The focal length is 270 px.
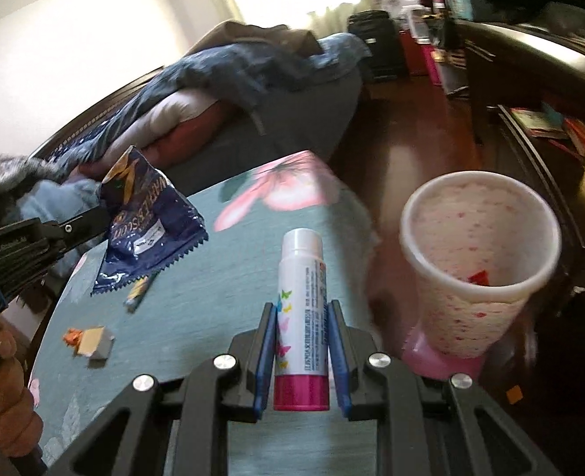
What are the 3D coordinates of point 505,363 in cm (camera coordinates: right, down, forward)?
(47.6, 28.3, 42.0)

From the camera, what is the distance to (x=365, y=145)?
1.437m

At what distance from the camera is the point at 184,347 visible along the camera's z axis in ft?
0.686

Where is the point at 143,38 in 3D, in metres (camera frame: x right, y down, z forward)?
(-1.721, -2.257, 2.102)

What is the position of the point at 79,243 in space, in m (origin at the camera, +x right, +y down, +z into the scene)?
(-0.146, 0.003, 0.143)

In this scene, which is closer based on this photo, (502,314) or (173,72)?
(502,314)

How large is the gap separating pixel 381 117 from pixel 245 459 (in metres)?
1.897

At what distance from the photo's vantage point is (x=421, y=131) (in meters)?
1.348

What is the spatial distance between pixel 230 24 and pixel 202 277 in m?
0.689

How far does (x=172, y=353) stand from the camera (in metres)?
0.208

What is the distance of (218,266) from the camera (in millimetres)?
270

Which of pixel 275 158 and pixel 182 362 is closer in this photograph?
pixel 182 362

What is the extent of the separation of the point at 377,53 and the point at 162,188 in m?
2.635

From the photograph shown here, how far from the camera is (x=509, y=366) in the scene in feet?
1.344

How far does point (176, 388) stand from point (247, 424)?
106 millimetres

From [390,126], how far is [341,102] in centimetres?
45.6

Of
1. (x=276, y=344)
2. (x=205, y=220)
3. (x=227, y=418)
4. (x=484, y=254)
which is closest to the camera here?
(x=227, y=418)

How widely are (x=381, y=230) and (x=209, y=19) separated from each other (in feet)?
10.809

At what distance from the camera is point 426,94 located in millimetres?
1723

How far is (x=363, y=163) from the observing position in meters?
1.309

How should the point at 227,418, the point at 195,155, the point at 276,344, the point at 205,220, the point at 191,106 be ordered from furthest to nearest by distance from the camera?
the point at 195,155 → the point at 191,106 → the point at 205,220 → the point at 276,344 → the point at 227,418

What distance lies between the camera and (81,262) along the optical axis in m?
0.485

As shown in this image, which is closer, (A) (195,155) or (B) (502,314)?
(B) (502,314)
